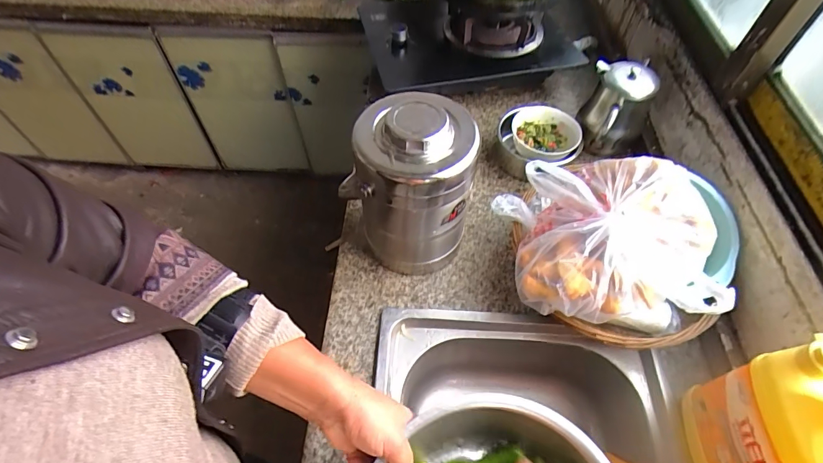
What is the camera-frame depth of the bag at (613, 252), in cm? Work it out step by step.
Edge pixels: (493, 211), (711, 213)
Physical size across the view ≈ 28.1 cm
Size in pixels = √((711 - 493)² + (213 - 211)²) = 218 px
Focal length ≈ 410 px
Depth = focal length × physical size / size in pixels = 410 × 28.1 / 218 = 52.8 cm
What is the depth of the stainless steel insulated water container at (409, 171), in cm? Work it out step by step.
Edge pixels: (409, 91), (409, 274)
Physical size across the view ≈ 26.5 cm
Size in pixels = 274 - 91 = 183 px
Depth = focal length × physical size / size in pixels = 410 × 26.5 / 183 = 59.4 cm
